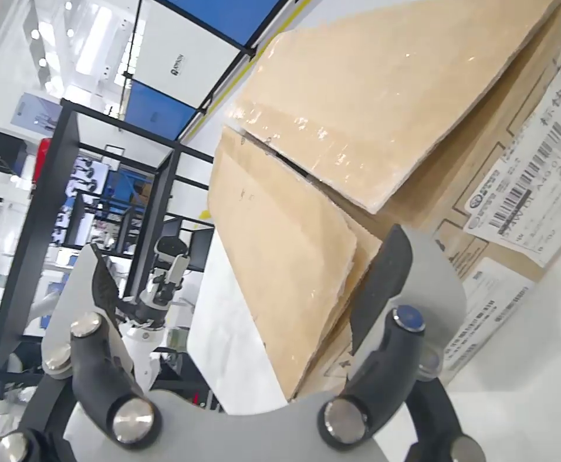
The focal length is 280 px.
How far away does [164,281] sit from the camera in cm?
46.8

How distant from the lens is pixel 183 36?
255.0cm

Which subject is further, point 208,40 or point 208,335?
point 208,40

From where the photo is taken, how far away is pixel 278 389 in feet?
1.411

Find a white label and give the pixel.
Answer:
[537,175]

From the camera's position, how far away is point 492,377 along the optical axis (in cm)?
24.0

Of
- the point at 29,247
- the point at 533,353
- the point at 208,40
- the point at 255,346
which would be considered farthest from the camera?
the point at 208,40

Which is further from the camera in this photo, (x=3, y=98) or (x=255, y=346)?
(x=3, y=98)

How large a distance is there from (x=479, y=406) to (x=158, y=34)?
10.997 ft

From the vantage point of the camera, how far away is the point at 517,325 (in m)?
0.235

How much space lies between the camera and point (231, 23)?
7.989 ft

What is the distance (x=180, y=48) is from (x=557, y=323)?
11.034ft

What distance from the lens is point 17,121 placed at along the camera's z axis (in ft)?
9.912

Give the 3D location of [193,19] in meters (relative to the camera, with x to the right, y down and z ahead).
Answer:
(-0.784, -1.904, 2.369)

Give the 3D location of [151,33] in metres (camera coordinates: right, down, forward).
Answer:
(-1.257, -1.905, 2.517)

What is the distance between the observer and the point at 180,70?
3.010m

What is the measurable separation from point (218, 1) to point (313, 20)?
926 mm

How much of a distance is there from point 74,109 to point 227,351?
0.777 meters
